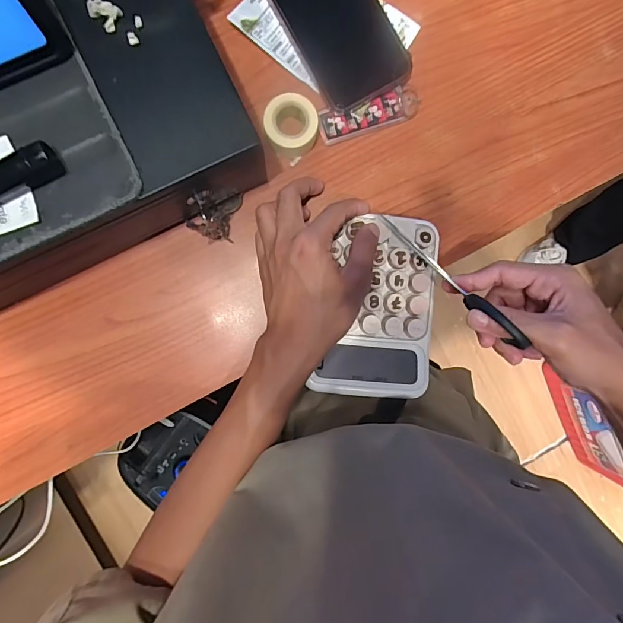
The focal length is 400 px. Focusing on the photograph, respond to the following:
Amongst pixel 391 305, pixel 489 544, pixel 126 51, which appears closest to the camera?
pixel 489 544

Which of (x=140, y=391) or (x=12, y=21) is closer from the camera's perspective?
(x=12, y=21)

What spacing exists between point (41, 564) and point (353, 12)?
144.6 cm

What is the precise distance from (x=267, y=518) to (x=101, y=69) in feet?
0.978

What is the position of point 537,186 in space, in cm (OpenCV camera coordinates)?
(21.0, -11.7, 37.4)

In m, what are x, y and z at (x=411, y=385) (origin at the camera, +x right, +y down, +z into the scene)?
(0.085, 0.063, 0.341)

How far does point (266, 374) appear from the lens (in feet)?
0.968

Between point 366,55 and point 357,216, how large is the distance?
13.9 cm

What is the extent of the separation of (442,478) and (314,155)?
0.909ft

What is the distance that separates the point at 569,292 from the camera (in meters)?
0.277

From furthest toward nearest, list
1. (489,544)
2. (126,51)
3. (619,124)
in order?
(619,124)
(126,51)
(489,544)

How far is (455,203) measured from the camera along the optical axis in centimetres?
36.7

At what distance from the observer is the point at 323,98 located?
0.354 meters

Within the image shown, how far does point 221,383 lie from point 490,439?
0.267m

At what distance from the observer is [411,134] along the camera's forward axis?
364 millimetres

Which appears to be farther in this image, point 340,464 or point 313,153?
point 313,153

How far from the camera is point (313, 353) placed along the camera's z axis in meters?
0.296

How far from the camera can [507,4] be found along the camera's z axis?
368mm

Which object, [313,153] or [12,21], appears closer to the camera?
[12,21]

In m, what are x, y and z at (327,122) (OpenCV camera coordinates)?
(0.014, -0.167, 0.355)

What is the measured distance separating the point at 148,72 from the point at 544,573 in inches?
13.88

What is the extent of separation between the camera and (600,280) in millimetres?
1367

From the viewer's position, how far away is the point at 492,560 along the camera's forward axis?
19.0 centimetres
